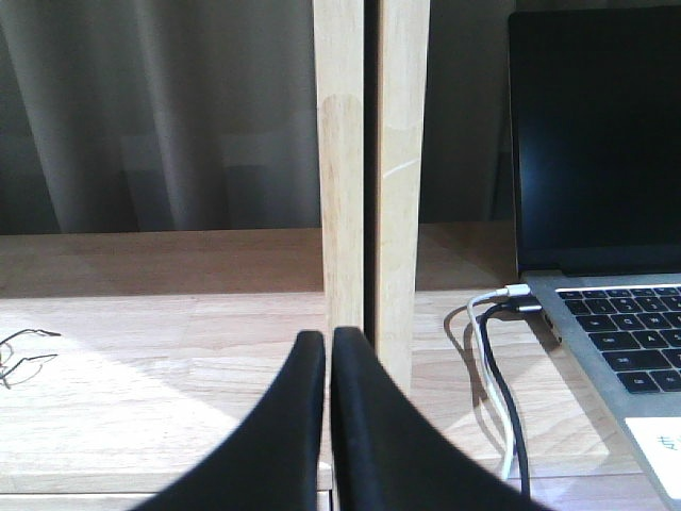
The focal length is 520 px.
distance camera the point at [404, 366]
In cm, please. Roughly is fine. 27
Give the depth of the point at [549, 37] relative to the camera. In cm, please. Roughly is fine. 44
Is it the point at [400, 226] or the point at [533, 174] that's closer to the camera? point at [400, 226]
